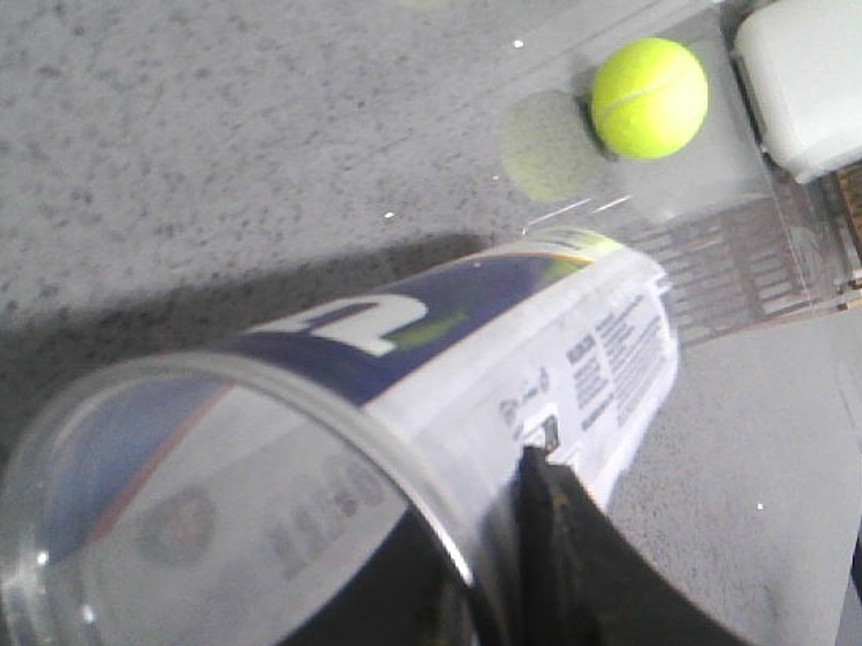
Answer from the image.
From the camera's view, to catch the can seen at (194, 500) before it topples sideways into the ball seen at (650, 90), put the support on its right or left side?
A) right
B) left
A
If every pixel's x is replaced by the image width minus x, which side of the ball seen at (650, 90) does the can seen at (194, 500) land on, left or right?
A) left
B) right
B
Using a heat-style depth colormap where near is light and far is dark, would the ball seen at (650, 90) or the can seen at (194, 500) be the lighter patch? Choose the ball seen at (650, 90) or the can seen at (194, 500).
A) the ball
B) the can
B
